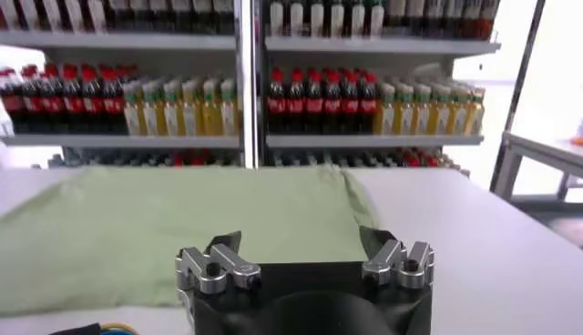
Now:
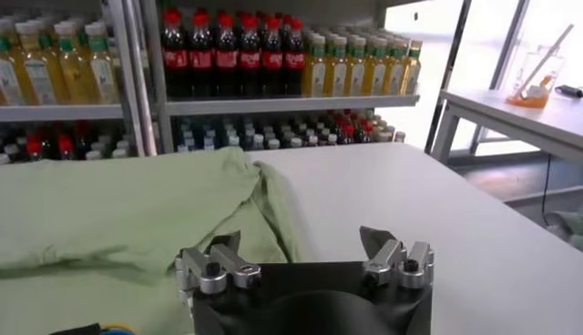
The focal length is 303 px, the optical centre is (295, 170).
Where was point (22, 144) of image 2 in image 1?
[168, 163]
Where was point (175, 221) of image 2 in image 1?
[291, 199]
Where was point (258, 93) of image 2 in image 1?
[337, 131]
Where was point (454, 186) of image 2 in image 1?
[481, 197]
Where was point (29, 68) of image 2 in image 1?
[184, 112]
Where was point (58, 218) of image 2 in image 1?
[230, 192]
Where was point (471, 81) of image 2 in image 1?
[554, 124]
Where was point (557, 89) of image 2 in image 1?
out of view
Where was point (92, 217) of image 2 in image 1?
[246, 193]
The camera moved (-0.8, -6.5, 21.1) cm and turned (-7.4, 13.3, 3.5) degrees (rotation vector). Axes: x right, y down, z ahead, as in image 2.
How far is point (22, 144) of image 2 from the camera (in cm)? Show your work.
In image 1: (168, 163)
Lens distortion: small
With the camera's turn undone = (168, 163) rotated by (7.4, -13.3, -3.5) degrees = (71, 131)
Shift in x = 71 - 22 = 49 px
Pixels from centre = 71 - 295 = -224 px
Depth = (focal length * move right - pixels from centre * move ahead) / shift = (303 * (-0.8) - (-224) * 21.1) / 49 = (-242.4 - (-4726.4)) / 49 = 4484 / 49 = 91.5 cm
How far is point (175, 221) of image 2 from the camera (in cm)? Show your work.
In image 1: (291, 199)
Lens distortion: small
With the camera's turn undone = (291, 199) rotated by (7.4, -13.3, -3.5) degrees = (220, 162)
Shift in y = 162 - 221 = -59 px
Pixels from centre = 162 - 170 = -8 px
Depth = (focal length * move down - pixels from centre * move ahead) / shift = (303 * (-6.5) - (-8) * 21.1) / (-59) = (-1969.5 - (-168.8)) / (-59) = -1800.7 / (-59) = 30.5 cm
